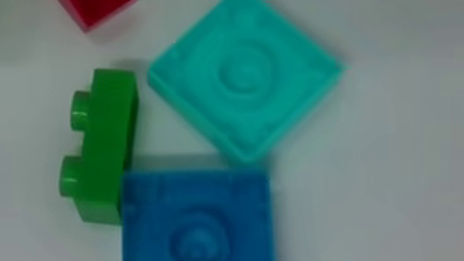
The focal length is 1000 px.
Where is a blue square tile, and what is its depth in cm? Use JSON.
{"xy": [198, 232], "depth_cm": 21.1}
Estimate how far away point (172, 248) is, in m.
0.210
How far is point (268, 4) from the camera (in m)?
0.246
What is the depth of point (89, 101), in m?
0.221
